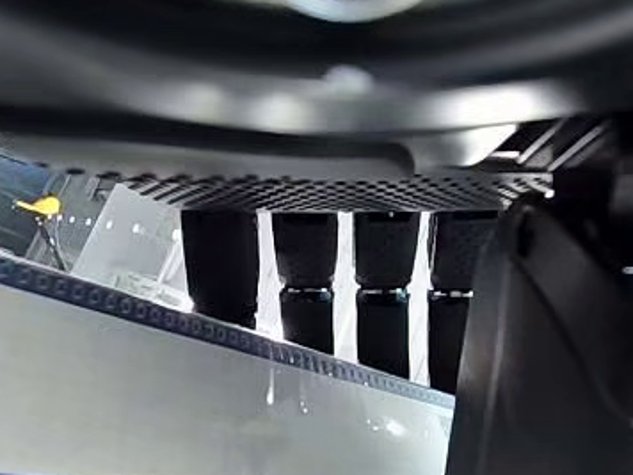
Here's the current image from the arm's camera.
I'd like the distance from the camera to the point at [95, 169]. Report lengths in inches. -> 2.6 in
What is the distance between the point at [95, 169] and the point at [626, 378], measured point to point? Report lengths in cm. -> 6.0 cm
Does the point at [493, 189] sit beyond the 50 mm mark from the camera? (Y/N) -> Y
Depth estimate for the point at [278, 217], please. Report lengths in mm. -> 136 mm
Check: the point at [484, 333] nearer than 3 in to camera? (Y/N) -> Y
